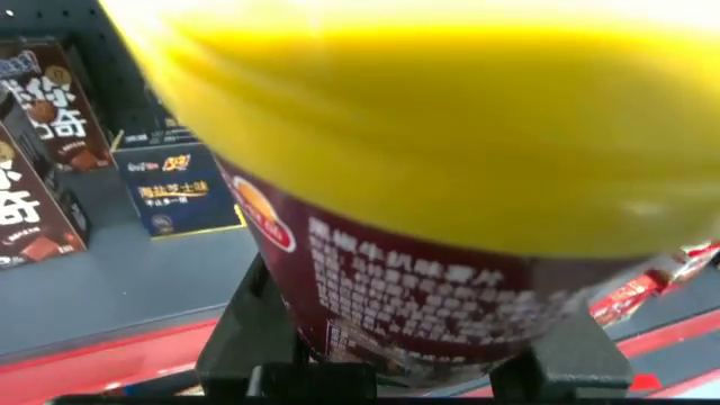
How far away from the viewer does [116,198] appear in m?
0.406

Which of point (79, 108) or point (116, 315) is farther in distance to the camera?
point (79, 108)

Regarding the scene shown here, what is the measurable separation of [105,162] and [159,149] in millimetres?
189

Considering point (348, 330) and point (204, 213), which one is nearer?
point (348, 330)

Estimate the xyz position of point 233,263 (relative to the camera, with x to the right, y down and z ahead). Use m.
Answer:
(-0.119, 0.048, 0.351)

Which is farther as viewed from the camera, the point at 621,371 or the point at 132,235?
the point at 132,235

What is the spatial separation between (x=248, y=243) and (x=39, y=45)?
0.869ft

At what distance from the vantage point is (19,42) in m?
0.346

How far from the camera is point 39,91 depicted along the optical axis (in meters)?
0.369

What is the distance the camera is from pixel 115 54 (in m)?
0.415

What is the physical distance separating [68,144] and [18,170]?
0.475 feet

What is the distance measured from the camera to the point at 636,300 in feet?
2.536

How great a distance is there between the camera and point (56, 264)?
0.339m

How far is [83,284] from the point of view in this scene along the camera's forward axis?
1.070 feet

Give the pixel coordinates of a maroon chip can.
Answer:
(428, 298)

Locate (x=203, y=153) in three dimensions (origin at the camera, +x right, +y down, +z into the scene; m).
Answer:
(-0.134, -0.049, 0.319)

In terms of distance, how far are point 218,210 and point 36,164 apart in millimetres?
140

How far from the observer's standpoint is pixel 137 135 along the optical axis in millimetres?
314
